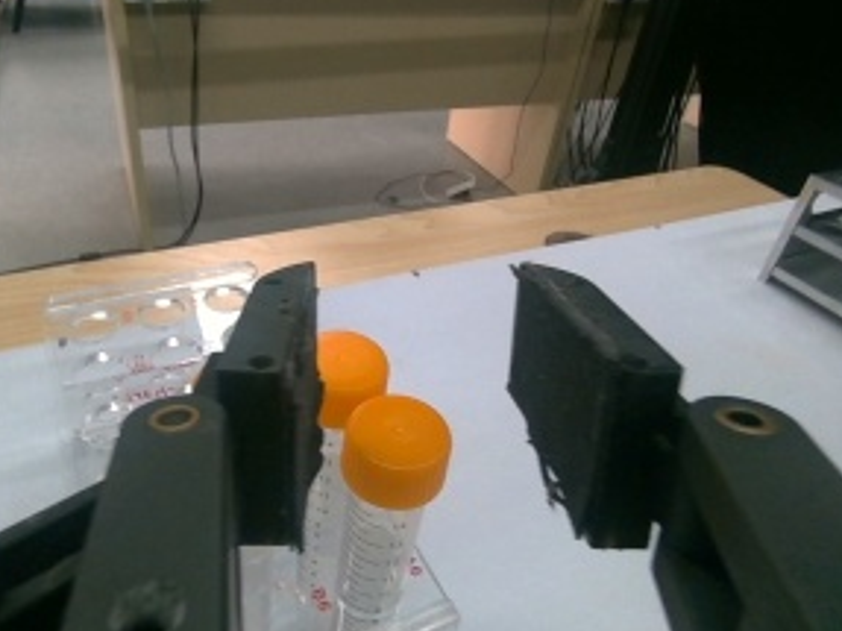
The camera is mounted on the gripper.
Quick check: the orange cap at (397, 438) wider than 40 millimetres?
No

i need the depth for the orange cap at (397, 438)
Answer in millimeters. Digits only.
117

